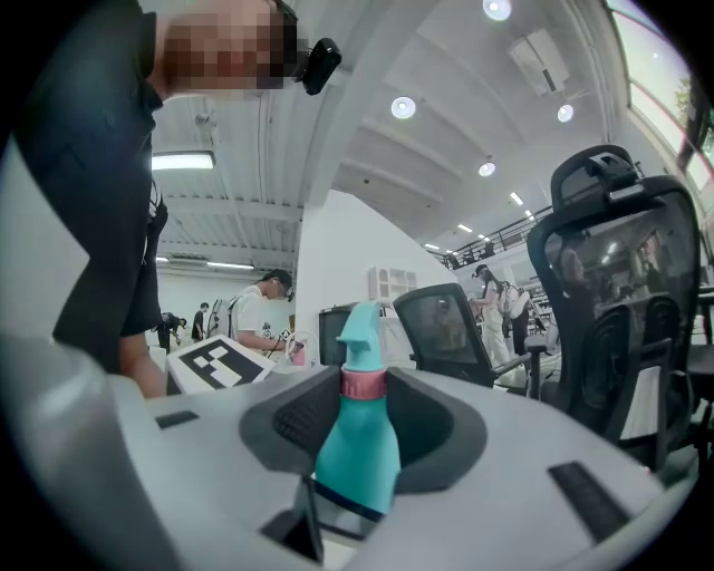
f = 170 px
[request] The pink collar seen at (362, 385) to the surface at (273, 199), how far? Roughly is fine.
[reply] 276 cm
[request] What distance separates the pink collar seen at (362, 385) from the camera? Roughly is fine.
[reply] 10 cm
[request] camera to the surface at (296, 168) distance pls
Roughly is fine.
[reply] 170 cm
[request] Could you estimate how far the surface at (250, 406) is from the camera? Roughly is fine.
[reply] 5 cm
[request] Depth reading at the surface at (359, 389)? Roughly is fine.
[reply] 10 cm
[request] The surface at (271, 154) and the surface at (478, 247): how much farther off is the second one? Roughly is fine.
[reply] 364 cm
[request] Which sits in front relative to the camera, the surface at (455, 368) or the surface at (273, 199)?
[reply] the surface at (455, 368)
